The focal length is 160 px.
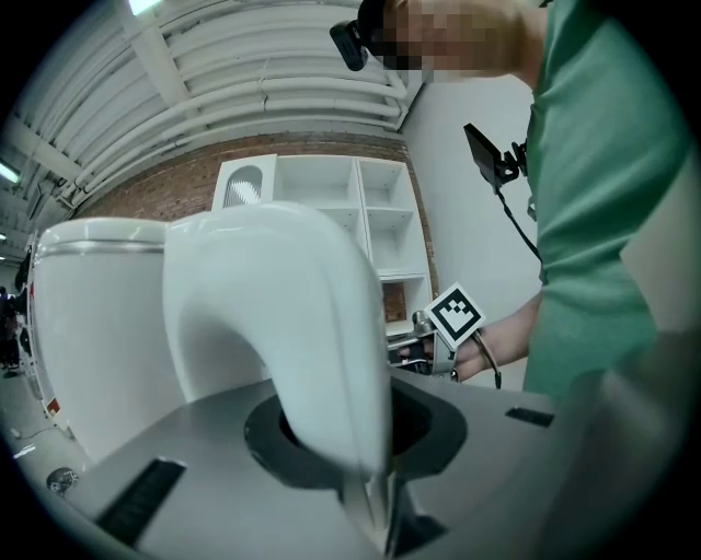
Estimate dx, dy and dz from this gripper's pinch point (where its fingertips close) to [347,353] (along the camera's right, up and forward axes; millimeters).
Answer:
(-9, 29, -59)

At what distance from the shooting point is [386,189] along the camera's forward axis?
105.6 centimetres

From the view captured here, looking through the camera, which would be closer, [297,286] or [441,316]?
[297,286]

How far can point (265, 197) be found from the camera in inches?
25.66

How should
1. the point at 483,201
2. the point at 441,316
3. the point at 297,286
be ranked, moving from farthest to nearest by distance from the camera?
1. the point at 483,201
2. the point at 441,316
3. the point at 297,286

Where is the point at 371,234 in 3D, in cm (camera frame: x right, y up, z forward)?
(13.7, 28.4, 100.3)

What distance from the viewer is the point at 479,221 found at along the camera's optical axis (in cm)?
80.6

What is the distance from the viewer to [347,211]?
30.34 inches

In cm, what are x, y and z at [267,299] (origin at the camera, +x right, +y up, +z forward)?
(-2.7, -0.6, 5.2)

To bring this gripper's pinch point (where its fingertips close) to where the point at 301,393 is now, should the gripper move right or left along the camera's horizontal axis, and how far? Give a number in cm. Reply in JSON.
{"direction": "left", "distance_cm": 2.5}

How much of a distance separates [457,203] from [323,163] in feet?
2.887

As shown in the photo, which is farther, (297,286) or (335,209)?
(335,209)

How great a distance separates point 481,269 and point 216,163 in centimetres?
205.2

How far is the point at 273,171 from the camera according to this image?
67.3cm

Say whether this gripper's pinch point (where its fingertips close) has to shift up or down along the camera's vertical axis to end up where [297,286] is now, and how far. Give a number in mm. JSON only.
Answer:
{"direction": "up", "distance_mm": 51}

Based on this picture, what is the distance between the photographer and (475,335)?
7.27 inches

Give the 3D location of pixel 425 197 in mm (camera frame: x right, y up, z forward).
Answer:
(620, 681, 1206)

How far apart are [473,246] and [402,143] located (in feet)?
4.032

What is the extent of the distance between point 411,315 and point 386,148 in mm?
1447

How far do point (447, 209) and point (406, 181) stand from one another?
41.2cm

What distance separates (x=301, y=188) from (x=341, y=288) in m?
1.114

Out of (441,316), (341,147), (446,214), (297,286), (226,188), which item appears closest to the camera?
(297,286)

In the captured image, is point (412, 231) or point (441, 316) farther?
point (412, 231)

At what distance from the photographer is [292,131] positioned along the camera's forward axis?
1106 mm

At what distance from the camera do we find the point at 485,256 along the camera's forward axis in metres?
0.794

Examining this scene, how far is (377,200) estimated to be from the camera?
105.2 cm

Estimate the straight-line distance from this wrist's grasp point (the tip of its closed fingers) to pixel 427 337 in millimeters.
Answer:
129
